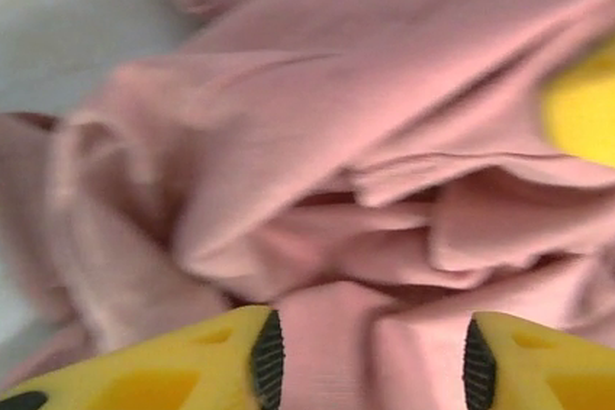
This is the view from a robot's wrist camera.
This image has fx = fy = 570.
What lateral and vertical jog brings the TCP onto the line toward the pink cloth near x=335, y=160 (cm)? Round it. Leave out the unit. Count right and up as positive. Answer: [-1, +0]
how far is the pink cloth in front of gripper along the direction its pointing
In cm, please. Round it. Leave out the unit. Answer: 5
